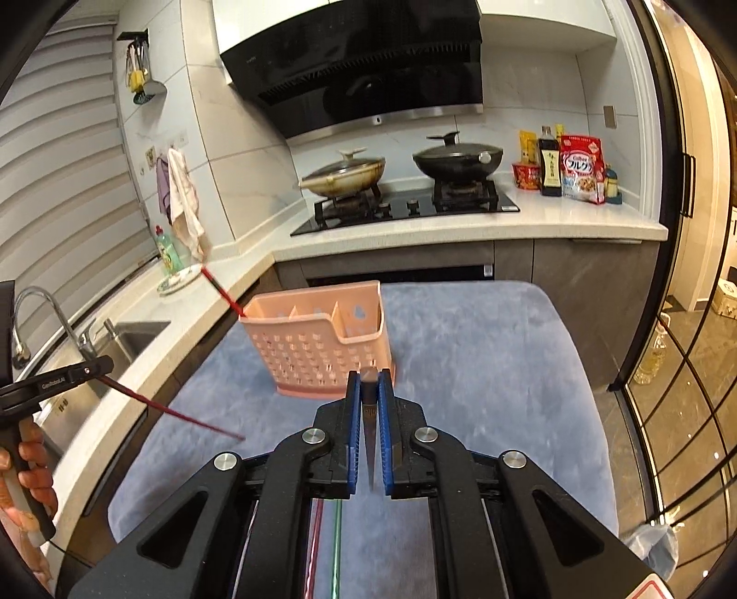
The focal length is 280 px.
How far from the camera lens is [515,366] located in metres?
0.375

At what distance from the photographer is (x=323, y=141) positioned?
1.164 metres

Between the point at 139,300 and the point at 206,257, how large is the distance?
341mm

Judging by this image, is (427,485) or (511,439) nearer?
(427,485)

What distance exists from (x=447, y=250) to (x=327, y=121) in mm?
804

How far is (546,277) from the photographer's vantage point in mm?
732

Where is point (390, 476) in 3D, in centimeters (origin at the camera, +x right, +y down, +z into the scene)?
(0.5, 4.3, 6.4)

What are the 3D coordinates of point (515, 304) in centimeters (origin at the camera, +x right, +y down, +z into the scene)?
(27.2, -0.9, 49.0)

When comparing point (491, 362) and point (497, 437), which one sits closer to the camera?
point (497, 437)

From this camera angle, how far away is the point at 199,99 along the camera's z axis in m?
0.629

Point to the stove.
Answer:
[406,205]

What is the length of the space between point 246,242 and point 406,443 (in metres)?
1.013

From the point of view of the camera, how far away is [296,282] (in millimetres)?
933

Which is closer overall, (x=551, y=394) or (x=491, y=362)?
(x=551, y=394)

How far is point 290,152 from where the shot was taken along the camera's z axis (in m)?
1.218

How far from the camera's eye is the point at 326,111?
980mm

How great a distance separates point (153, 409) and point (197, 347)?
18.9 cm

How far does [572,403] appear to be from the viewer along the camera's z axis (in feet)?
0.961

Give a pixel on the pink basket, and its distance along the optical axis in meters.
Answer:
(318, 346), 0.347 meters
